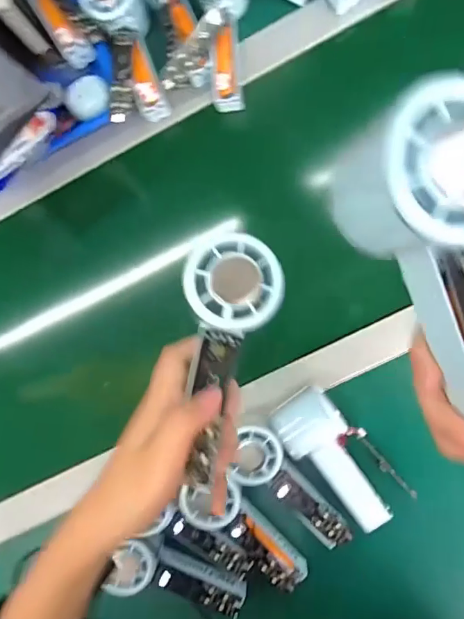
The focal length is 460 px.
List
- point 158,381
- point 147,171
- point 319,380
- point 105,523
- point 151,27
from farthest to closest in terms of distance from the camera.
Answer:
point 147,171
point 151,27
point 319,380
point 158,381
point 105,523

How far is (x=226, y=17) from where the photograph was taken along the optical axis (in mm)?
485

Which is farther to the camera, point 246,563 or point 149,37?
point 149,37

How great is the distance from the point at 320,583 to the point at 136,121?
53.8cm

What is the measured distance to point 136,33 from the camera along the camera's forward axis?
20.00 inches

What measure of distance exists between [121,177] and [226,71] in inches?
8.29

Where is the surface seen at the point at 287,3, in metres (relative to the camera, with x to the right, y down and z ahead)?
(0.061, -0.326, 0.510)

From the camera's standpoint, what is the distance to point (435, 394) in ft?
0.68

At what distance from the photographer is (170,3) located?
1.615 ft

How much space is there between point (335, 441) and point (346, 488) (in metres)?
0.05

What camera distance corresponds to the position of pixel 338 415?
1.407 feet

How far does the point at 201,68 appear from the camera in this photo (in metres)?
0.49

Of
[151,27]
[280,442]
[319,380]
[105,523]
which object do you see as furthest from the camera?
[151,27]

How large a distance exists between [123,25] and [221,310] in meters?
0.39

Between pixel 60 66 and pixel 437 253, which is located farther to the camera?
pixel 60 66

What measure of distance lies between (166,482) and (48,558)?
83 mm

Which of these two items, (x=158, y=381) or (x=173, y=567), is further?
(x=173, y=567)

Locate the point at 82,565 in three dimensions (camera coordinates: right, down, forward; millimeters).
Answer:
(-81, 141, 246)

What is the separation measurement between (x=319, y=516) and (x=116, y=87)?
484mm

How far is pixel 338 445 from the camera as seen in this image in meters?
0.43

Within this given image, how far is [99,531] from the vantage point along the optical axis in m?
0.24

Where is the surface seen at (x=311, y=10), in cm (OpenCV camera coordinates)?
(8.6, -31.8, 50.7)

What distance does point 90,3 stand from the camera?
49.5 centimetres
